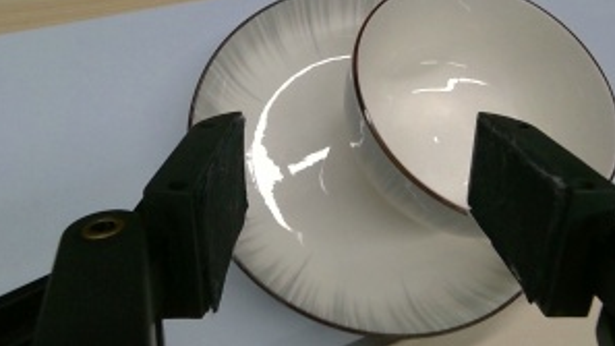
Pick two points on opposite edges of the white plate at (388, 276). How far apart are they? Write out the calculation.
Actual span: about 16.8 cm
Edge pixels: (263, 10), (404, 335)
Apparent span = sqrt((404 - 263)^2 + (335 - 10)^2) = 354 px
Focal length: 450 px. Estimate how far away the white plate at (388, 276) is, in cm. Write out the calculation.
Distance = focal length * actual span / apparent span = 450 * 16.8 / 354 = 21.4 cm
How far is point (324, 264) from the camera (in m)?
0.205
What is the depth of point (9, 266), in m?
0.191
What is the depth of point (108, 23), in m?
0.254
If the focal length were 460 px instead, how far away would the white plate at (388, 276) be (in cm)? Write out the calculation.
Distance = focal length * actual span / apparent span = 460 * 16.8 / 354 = 21.8 cm
